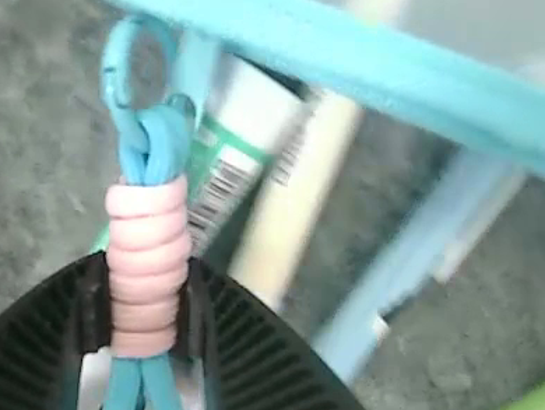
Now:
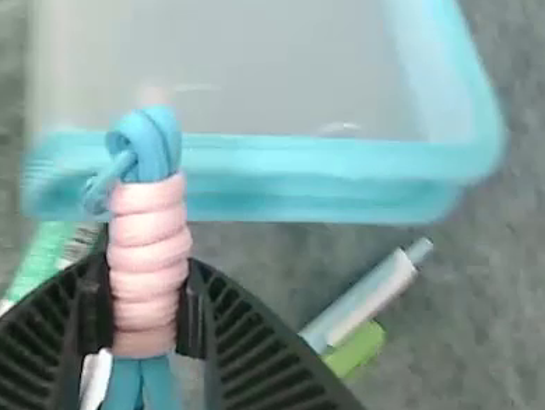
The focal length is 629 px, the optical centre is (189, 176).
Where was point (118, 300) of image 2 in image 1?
moved
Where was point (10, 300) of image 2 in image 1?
hidden
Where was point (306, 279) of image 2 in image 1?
[541, 322]
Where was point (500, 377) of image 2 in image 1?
out of view
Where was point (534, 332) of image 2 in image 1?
out of view
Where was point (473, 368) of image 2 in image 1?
out of view
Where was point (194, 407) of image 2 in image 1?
out of view
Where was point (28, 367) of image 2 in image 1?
on the gripper
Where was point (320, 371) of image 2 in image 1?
on the gripper
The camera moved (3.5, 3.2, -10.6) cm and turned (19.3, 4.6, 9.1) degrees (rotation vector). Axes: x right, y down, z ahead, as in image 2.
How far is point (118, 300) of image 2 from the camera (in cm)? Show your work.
Match in image 1: it moved, so can't triangulate
Depth by eye ≈ 12.6 cm
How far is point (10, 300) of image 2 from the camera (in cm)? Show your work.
Match in image 1: hidden, so can't triangulate
Depth by eye ≈ 21.8 cm
